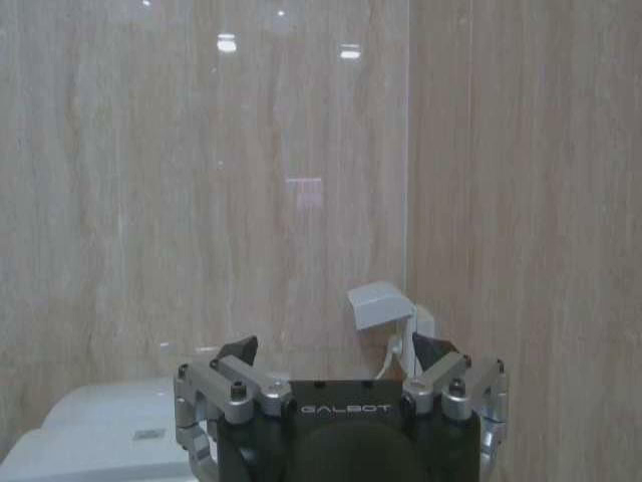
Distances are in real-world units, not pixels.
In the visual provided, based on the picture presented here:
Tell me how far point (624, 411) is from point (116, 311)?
0.73 m

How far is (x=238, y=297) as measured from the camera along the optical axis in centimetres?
65.5

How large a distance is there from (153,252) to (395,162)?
0.51m

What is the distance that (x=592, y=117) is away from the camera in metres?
0.27

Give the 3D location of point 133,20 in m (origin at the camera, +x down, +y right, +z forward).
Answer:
(-0.329, -0.365, 0.632)

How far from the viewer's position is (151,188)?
63.6 centimetres

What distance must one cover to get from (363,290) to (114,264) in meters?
0.48

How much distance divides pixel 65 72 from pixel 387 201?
2.136 ft

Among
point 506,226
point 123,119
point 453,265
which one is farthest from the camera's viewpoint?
point 123,119

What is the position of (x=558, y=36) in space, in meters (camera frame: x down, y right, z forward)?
(-0.146, 0.219, 0.301)

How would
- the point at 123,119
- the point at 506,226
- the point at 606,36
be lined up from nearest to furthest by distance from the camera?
the point at 606,36
the point at 506,226
the point at 123,119

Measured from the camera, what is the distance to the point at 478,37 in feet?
1.41

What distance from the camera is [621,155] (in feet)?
0.79

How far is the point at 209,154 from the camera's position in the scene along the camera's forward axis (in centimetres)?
64.8

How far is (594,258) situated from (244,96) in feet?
1.94

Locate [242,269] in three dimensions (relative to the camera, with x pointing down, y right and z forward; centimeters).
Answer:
(3.4, -16.0, 65.6)

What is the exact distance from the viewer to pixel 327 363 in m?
0.68

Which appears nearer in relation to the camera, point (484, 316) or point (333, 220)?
point (484, 316)

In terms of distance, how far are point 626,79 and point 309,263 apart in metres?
0.51

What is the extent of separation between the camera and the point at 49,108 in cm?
61.6

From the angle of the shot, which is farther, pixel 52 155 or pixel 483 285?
pixel 52 155

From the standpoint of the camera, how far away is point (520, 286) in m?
0.35

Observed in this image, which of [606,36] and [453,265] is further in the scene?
[453,265]
